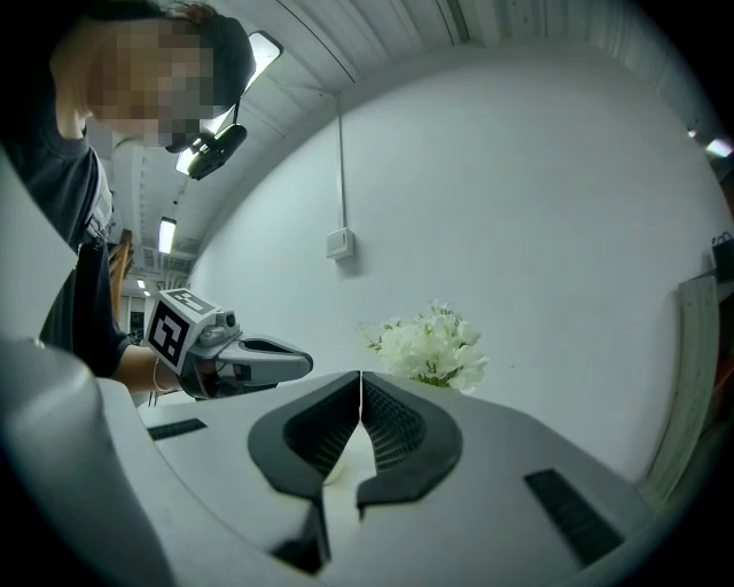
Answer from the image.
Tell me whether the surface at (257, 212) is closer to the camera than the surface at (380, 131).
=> no
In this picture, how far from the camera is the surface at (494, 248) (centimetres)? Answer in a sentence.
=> I'd estimate 35.8 centimetres.
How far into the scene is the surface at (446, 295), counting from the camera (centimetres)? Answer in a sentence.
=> The depth is 40.7 centimetres.
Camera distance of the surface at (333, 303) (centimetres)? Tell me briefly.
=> Somewhere near 58.8 centimetres.
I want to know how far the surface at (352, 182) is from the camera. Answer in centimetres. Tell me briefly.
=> Maybe 61.5 centimetres.
